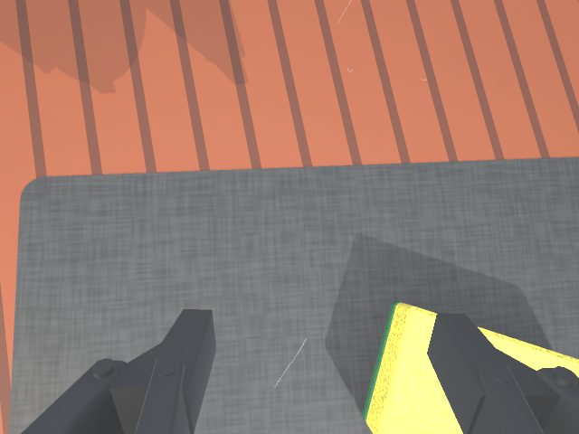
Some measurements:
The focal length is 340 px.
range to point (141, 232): 18.9 centimeters.
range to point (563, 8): 22.8 centimeters.
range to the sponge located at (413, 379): 16.2 centimeters.
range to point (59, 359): 17.7 centimeters.
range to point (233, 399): 18.0 centimeters.
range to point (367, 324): 19.0 centimeters.
